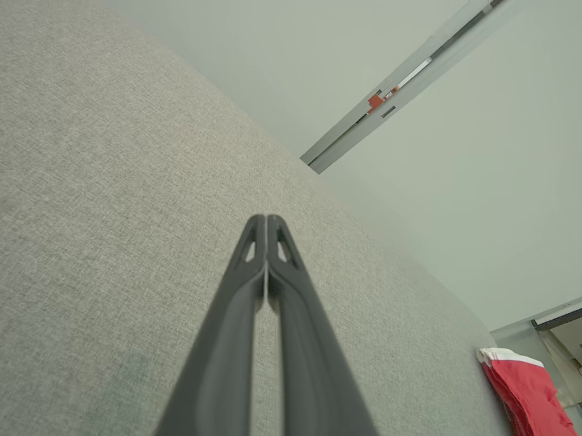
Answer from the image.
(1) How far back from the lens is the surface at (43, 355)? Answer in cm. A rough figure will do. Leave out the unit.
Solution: 12
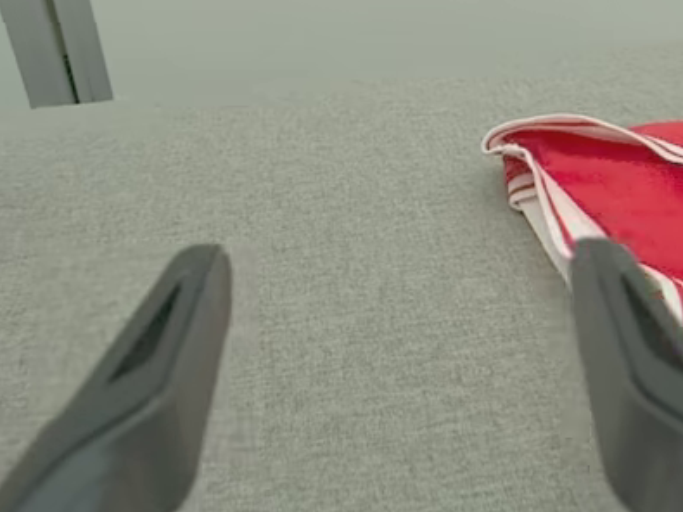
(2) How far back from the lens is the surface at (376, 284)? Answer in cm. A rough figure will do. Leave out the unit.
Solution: 30
